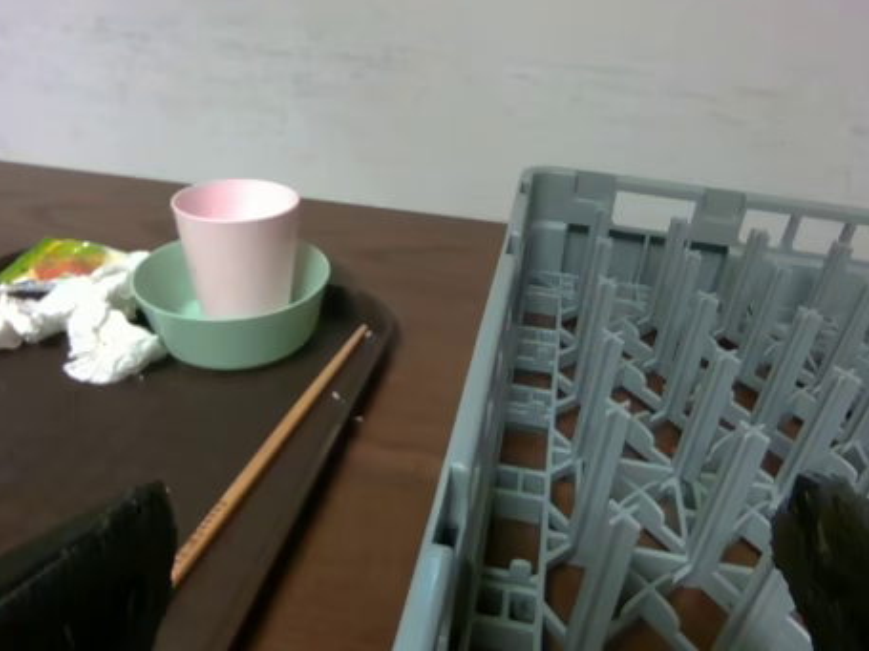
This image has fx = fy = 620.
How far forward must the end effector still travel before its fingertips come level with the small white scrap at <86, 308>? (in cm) 25.6 cm
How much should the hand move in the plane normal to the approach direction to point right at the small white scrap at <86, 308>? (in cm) 22.6 cm to the left / 8.2 cm down
